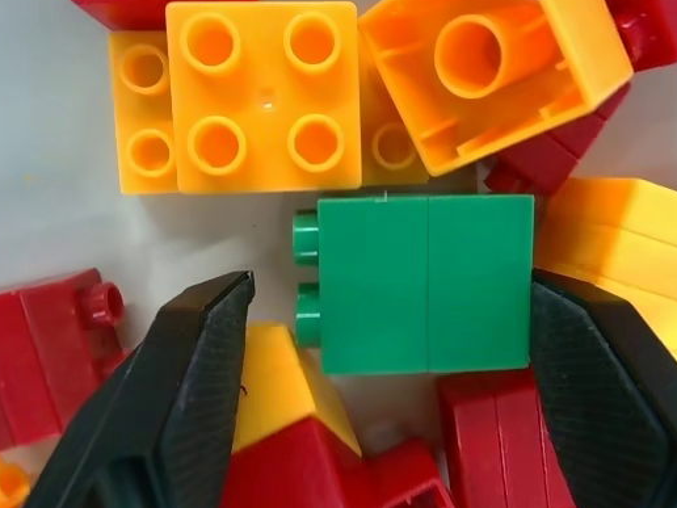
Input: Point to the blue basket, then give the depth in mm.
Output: I don't see any blue basket in this image.
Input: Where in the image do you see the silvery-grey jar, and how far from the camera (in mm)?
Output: I don't see a silvery-grey jar.
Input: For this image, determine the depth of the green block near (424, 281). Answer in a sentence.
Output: From the viewpoint of this photo, the green block near (424, 281) is 92 mm away.
